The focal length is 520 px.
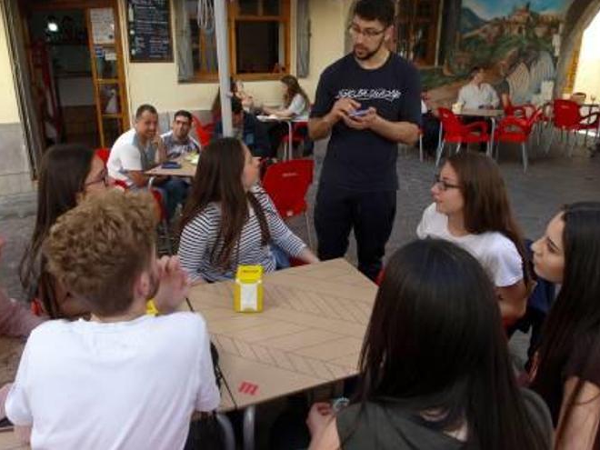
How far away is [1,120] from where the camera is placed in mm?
5901

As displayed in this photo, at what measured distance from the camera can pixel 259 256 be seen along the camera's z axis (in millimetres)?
2493

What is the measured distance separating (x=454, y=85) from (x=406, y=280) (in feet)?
33.5

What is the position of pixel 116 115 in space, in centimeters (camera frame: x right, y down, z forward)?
(-259, -156, 719)

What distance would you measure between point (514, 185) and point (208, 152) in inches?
214

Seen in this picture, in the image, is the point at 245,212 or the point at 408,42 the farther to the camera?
the point at 408,42

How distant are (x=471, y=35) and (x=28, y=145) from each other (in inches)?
328

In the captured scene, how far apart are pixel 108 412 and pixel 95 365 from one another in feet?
0.36

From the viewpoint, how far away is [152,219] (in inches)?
48.9

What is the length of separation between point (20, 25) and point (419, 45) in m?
7.07

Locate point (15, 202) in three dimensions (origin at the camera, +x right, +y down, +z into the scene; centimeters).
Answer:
(-335, -27, 591)

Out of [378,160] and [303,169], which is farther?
[303,169]

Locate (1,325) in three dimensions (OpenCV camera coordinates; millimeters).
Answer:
(-1060, 358, 1778)

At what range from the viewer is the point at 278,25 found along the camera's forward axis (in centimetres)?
794

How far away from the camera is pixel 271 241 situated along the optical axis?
2607mm

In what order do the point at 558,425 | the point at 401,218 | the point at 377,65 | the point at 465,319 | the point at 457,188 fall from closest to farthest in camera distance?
the point at 465,319
the point at 558,425
the point at 457,188
the point at 377,65
the point at 401,218

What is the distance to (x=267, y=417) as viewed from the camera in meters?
2.36

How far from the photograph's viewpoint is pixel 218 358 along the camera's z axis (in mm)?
1607

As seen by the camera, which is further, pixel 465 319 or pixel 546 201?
pixel 546 201

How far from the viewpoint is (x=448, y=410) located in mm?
992

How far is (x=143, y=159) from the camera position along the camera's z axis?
185 inches

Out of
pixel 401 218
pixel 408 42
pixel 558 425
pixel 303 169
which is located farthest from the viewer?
pixel 408 42

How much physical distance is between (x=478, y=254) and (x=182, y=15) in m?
6.23
